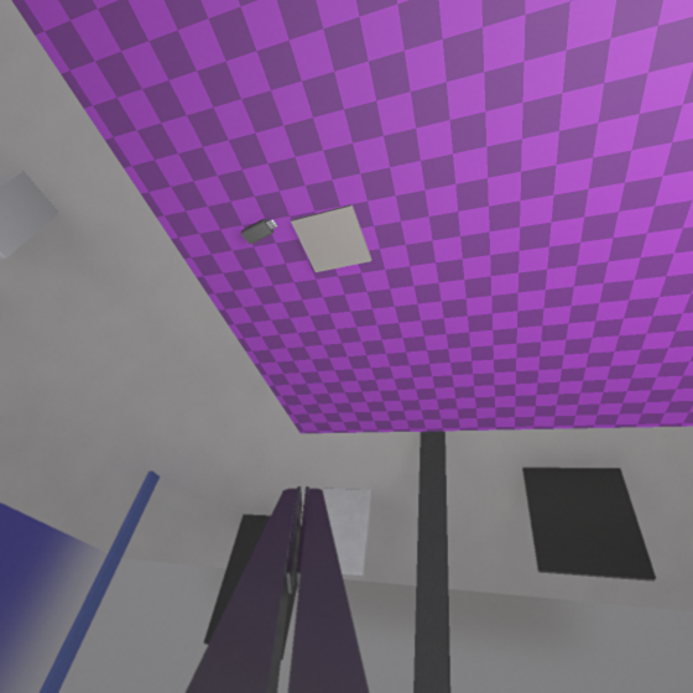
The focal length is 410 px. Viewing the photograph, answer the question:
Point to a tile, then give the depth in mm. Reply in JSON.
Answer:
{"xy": [332, 238], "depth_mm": 355}

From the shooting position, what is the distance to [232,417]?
2124 mm

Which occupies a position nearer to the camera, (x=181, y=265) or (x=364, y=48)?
(x=364, y=48)

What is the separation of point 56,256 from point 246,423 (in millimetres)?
1131

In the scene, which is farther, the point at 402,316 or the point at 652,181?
the point at 402,316

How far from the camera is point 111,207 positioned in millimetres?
1259

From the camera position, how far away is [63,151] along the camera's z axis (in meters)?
1.143

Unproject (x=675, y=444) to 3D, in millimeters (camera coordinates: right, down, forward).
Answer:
(1410, 422, 1746)

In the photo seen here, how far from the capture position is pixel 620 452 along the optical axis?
1.847 metres

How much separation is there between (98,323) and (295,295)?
161.7 cm

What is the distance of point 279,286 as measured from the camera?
1.346 feet

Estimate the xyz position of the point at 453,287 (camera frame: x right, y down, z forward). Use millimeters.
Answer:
(100, -55, 380)

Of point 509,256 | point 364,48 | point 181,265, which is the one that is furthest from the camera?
point 181,265

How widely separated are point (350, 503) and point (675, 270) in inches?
95.36

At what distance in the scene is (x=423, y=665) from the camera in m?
1.308

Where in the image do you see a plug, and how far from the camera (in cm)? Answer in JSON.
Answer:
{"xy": [259, 230], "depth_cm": 35.6}

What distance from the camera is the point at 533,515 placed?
74.91 inches

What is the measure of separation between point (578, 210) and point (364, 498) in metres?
2.435

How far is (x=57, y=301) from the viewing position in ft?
5.348
